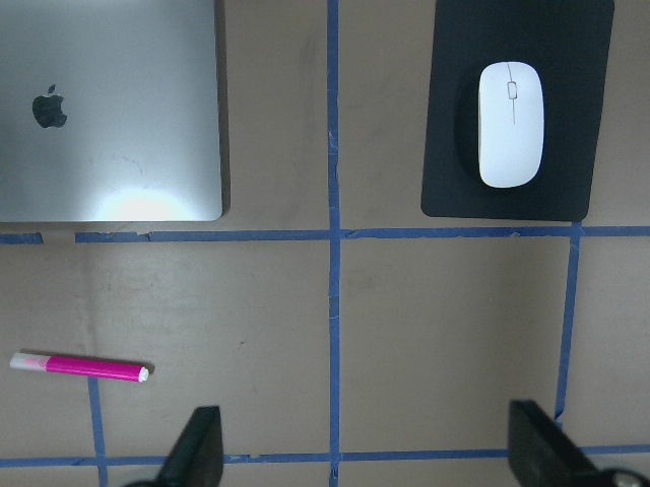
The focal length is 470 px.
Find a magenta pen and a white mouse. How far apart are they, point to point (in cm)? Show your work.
Magenta pen: pixel (86, 367), depth ≈ 46.6 cm
White mouse: pixel (511, 98), depth ≈ 41.5 cm
Offset across the image ≈ 47.5 cm
Depth offset = 46.6 - 41.5 = 5.1 cm
Total distance = √(offset across the image² + depth offset²) = √(47.5² + 5.1²) = 47.8 cm
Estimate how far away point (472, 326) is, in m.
0.479
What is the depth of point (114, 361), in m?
0.476
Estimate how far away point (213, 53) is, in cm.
42.2
